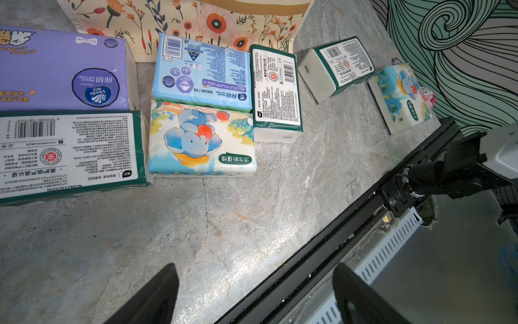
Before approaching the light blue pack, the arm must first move 3.0 in to the left and 3.2 in up.
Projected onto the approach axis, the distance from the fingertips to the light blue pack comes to 9.0 in.
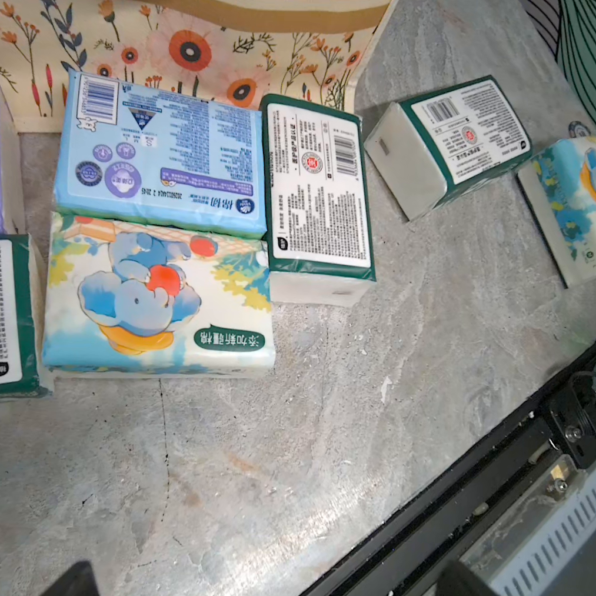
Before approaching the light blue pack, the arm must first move 2.8 in to the left and 3.0 in up.
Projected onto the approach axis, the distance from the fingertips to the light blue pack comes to 9.0 in.
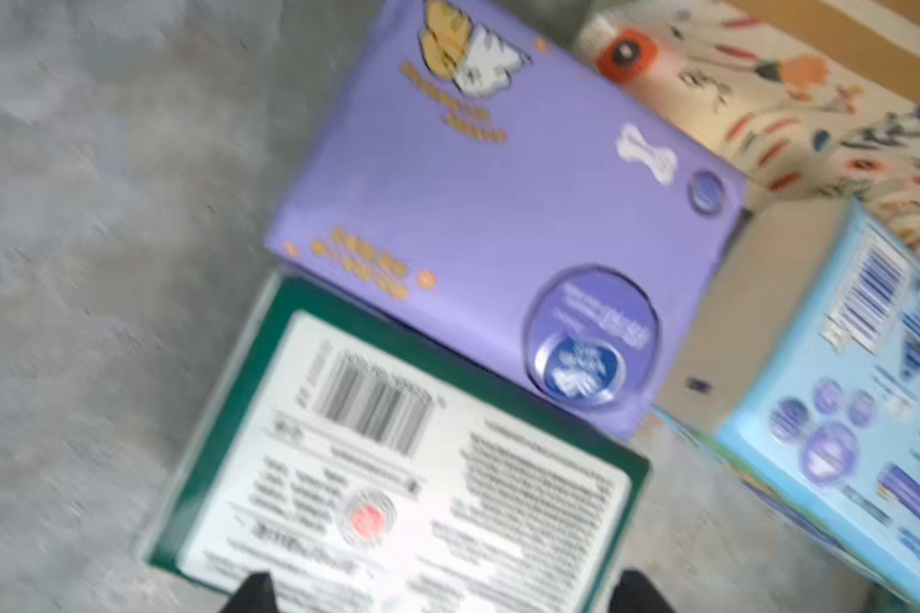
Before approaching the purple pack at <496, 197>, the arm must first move 0.6 in to the right and 0.4 in up.
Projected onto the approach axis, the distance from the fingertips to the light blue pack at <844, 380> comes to 4.5 in.
